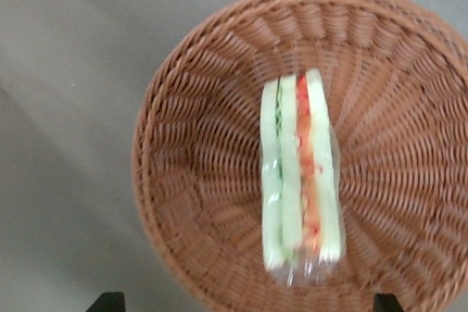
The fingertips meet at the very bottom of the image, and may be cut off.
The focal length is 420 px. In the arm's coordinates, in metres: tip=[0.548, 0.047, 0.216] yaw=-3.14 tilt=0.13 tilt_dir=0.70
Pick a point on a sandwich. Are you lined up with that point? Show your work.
Sandwich: pixel (300, 175)
Where the gripper would land: (281, 200)
Offset right in the image ≈ 0.011 m
Offset up in the image ≈ 0.014 m
Image right, in the arm's axes = (cos(yaw), sin(yaw)) = (cos(-3.14), sin(-3.14)) = (-1.000, -0.002)
Image up, in the arm's axes = (-sin(yaw), cos(yaw)) = (0.002, -1.000)
Move = offset right × image right + offset up × image up = 0.011 × (-1.000, -0.002) + 0.014 × (0.002, -1.000) = (-0.011, -0.014) m
Target = tip + move = (0.548, 0.047) + (-0.011, -0.014) = (0.537, 0.033) m
Length of the move = √((-0.011)² + (-0.014)²) = 0.018 m
Lined up (within 0.02 m)? 0.018 < 0.02, so yes
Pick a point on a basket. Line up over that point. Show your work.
Basket: pixel (422, 148)
Where the gripper would land: (281, 200)
Offset right in the image ≈ 0.109 m
Offset up in the image ≈ 0.017 m
Image right, in the arm's axes = (cos(yaw), sin(yaw)) = (cos(-3.14), sin(-3.14)) = (-1.000, -0.002)
Image up, in the arm's axes = (-sin(yaw), cos(yaw)) = (0.002, -1.000)
Move = offset right × image right + offset up × image up = 0.109 × (-1.000, -0.002) + 0.017 × (0.002, -1.000) = (-0.109, -0.017) m
Target = tip + move = (0.548, 0.047) + (-0.109, -0.017) = (0.439, 0.030) m
Length of the move = √((-0.109)² + (-0.017)²) = 0.110 m
Lined up before the move (within 0.02 m)? 0.110 ≥ 0.02, so no
